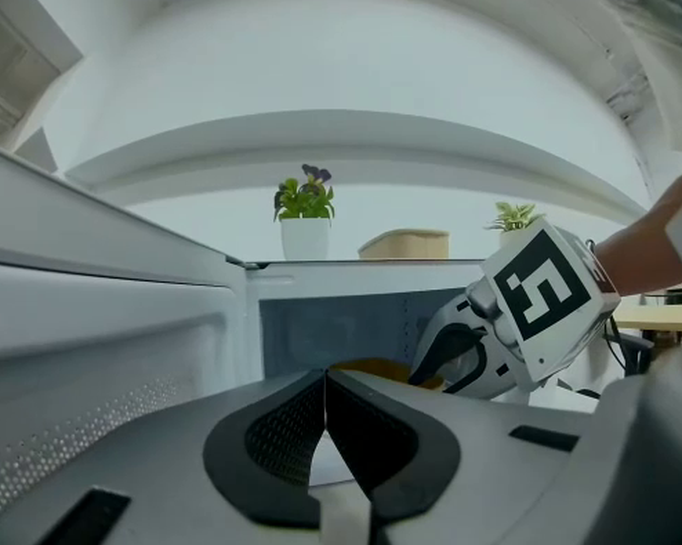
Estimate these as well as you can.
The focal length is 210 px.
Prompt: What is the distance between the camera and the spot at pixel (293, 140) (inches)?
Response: Around 24.1 inches.

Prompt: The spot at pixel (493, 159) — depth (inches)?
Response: Around 28.6 inches.

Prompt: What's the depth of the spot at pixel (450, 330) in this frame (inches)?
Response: Around 7.7 inches.

